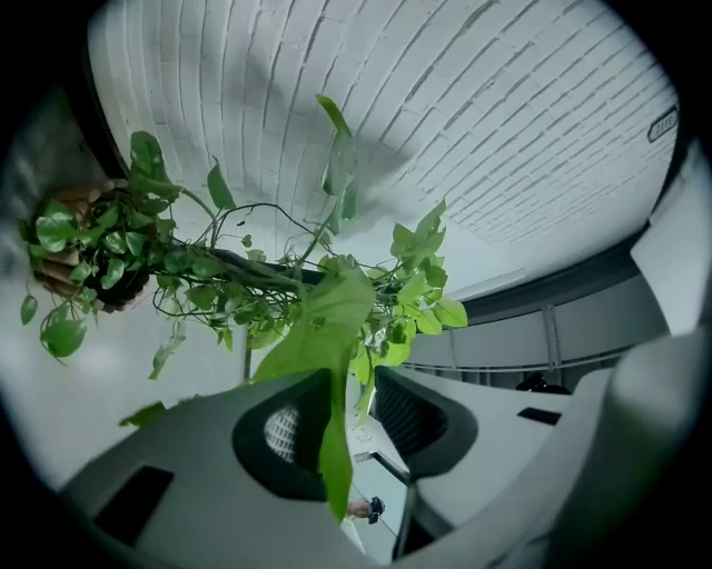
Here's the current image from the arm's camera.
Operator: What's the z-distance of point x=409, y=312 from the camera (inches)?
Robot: about 30.9 in
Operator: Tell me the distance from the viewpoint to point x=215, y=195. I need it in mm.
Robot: about 355 mm
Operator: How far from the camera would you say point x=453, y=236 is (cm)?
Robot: about 82.0 cm
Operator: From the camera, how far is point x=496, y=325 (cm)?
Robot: about 164.8 cm
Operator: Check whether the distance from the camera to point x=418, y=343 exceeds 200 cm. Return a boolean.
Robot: true
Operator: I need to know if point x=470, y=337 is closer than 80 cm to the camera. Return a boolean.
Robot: false
